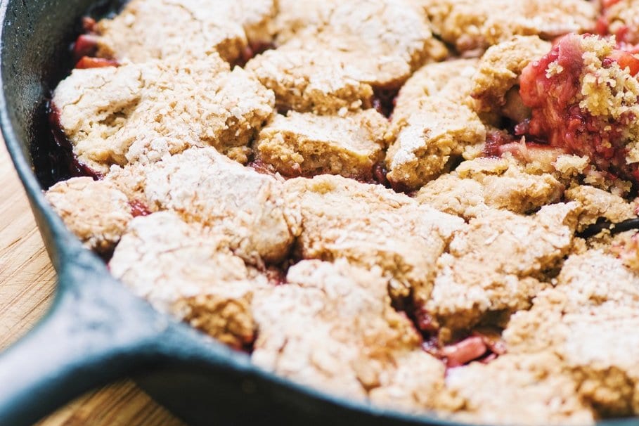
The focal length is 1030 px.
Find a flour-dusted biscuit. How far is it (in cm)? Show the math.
Position in the image: (160, 111)
Edges: (59, 117), (272, 105)
Apparent size = √((272 − 59)² + (117 − 105)²) = 213 px
Physical size ≈ 7.0 cm
Depth = focal length × physical size ÷ apparent size = 1030 × 7.0 ÷ 213 = 33.8 cm
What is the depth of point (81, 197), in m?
0.306
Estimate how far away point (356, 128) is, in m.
0.349
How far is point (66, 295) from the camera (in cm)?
26.9
